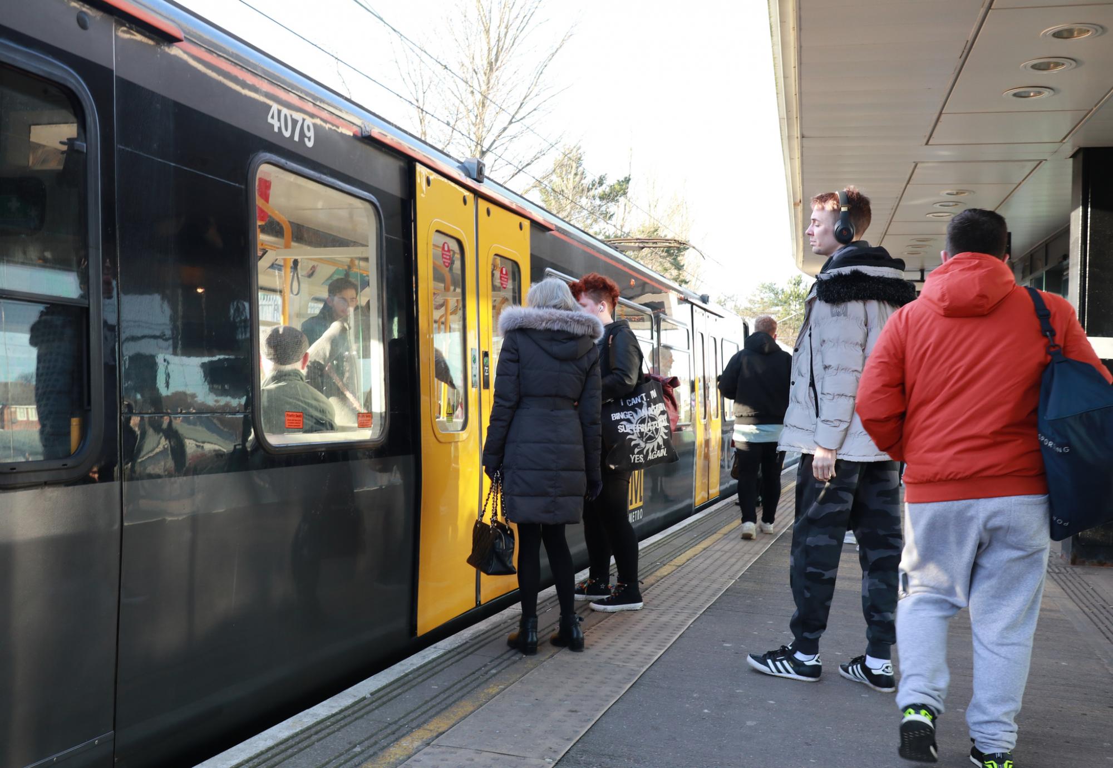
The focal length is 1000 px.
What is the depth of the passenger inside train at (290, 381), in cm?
362.3
